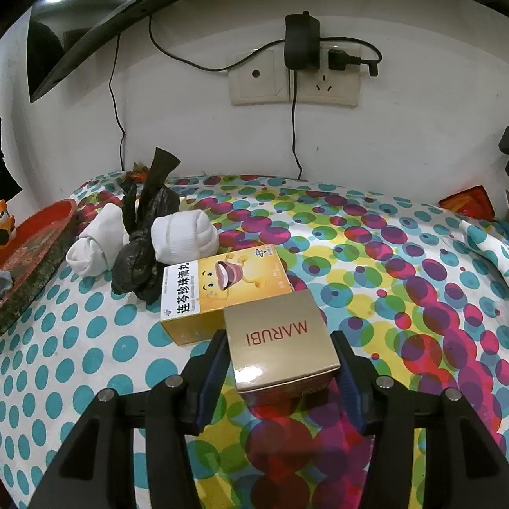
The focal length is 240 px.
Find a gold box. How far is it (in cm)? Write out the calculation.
Position in the image: (284, 356)
Endpoints: (231, 359), (329, 337)
Apparent size = √((329 − 231)² + (359 − 337)²) = 100 px
Real size ≈ 4.3 cm
Depth = focal length × real size / apparent size = 240 × 4.3 / 100 = 10.3 cm
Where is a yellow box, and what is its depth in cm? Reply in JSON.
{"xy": [199, 289], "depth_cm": 14.9}
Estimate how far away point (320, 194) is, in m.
0.29
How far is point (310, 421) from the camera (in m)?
0.11
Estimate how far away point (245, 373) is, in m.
0.09
